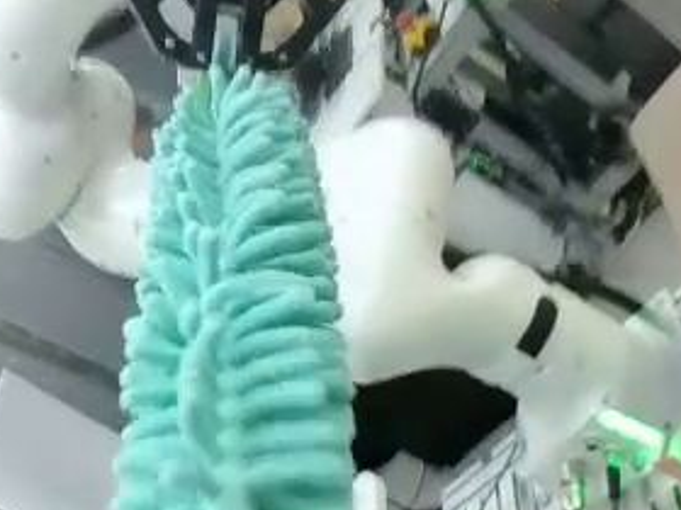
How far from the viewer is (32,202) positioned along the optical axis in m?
0.689

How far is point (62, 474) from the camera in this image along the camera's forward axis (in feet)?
2.610

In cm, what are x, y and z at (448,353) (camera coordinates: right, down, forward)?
(8.9, 7.8, 71.6)

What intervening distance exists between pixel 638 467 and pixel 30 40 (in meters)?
0.624

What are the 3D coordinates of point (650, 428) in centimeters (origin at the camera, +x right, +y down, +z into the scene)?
(27.5, 14.4, 73.9)

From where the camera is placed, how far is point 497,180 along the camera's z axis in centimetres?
194.4

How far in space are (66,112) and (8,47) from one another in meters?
0.075

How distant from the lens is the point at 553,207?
1.969m

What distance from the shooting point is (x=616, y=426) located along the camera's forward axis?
0.753 meters

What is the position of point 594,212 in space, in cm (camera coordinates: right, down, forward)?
(57.3, -10.8, 195.6)

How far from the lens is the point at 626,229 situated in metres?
1.898

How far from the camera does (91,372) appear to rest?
11.170ft

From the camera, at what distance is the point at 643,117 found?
2.814 feet

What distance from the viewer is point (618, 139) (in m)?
1.940
